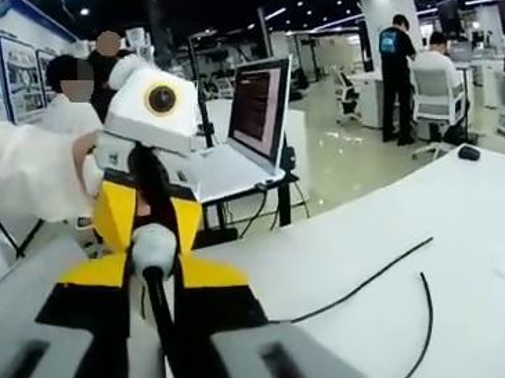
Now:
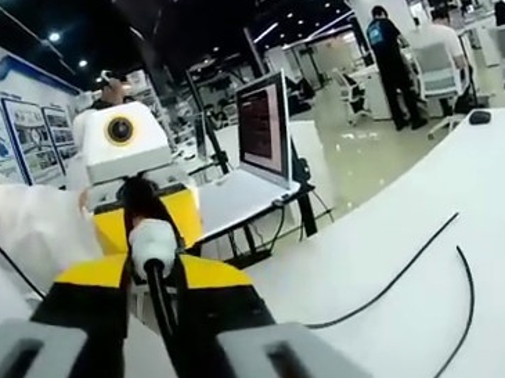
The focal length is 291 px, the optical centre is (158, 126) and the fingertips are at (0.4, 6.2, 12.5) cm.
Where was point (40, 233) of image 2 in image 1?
[24, 174]
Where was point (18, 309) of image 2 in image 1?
out of view
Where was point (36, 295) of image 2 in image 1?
[5, 238]
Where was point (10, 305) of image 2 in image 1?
out of view
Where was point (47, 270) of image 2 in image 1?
[23, 212]
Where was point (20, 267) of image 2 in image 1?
out of view
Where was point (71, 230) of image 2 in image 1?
[56, 174]
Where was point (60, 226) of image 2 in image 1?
[45, 168]
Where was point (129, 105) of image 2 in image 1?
[137, 65]
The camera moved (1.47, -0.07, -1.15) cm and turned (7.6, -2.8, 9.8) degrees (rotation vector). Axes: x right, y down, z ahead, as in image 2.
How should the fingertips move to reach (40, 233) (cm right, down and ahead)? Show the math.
In image 1: (24, 174)
Lens distortion: noticeable, but triangulation still works here
Without the rotation = (24, 174) rotated by (-7.6, 2.8, -9.8) degrees = (50, 235)
Disparity in x = 50 - 40 = 10 px
Pixels from centre = 50 - 158 = -108 px
Depth = (focal length * move right - pixels from centre * move ahead) / disparity = (291 * 1.47 - (-108) * (-1.15)) / 10 = (427.77 - 124.2) / 10 = 303.57 / 10 = 30.4 cm
Right of the camera ≈ -13.7 cm
Down from the camera ≈ 12.4 cm
From the fingertips = (right, down, depth) - fingertips = (-13.7, 12.4, 30.4) - (0.4, 6.2, 12.5) = (-14.1, 6.2, 17.9) cm
Between the fingers? no
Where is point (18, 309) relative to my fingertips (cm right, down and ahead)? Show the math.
In image 1: out of view, so can't triangulate
Depth ≈ 23.7 cm
Right of the camera ≈ -14.7 cm
Down from the camera ≈ 19.3 cm
From the fingertips = (right, down, depth) - fingertips = (-14.7, 19.3, 23.7) - (0.4, 6.2, 12.5) = (-15.1, 13.1, 11.2) cm
Between the fingers? no
